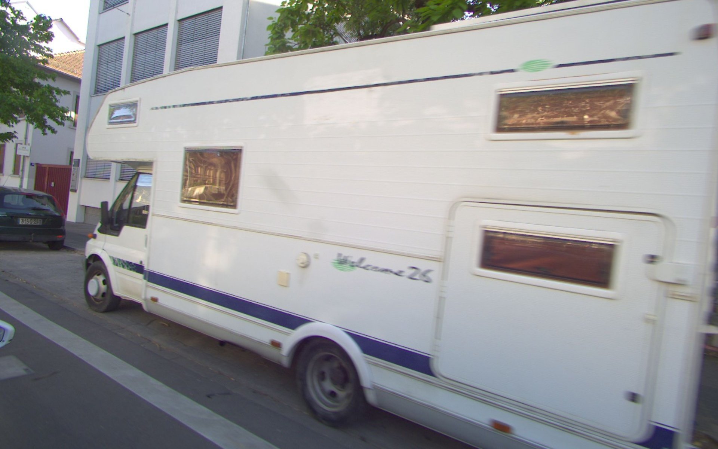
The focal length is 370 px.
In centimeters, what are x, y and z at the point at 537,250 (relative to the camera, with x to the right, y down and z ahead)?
(101, 9, 210)

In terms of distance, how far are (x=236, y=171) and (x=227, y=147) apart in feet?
0.84

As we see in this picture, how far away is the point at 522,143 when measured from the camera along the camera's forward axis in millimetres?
2154

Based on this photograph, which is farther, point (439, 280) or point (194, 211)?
point (194, 211)

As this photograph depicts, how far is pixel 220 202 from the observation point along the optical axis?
3.53 meters

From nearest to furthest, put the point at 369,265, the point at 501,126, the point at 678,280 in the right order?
the point at 678,280
the point at 501,126
the point at 369,265

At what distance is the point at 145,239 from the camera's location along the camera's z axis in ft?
14.4

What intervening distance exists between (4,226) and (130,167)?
6338 millimetres

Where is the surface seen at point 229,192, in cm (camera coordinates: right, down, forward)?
(-123, -38, 346)

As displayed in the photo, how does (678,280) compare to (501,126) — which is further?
(501,126)

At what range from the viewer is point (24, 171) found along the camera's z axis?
20954 mm

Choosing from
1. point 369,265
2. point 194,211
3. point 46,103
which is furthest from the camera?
point 46,103

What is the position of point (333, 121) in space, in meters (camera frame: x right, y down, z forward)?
(-0.21, -0.84, 2.84)

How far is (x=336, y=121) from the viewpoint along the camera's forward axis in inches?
111

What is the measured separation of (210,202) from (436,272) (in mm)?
2368

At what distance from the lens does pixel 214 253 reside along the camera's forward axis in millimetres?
3503

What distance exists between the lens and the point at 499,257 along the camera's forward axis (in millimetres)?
2234

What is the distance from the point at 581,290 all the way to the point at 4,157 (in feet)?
103

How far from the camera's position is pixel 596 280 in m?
1.98

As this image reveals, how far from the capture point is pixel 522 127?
2188 millimetres

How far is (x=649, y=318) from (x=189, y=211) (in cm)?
375

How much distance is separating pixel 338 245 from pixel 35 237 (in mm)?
9572
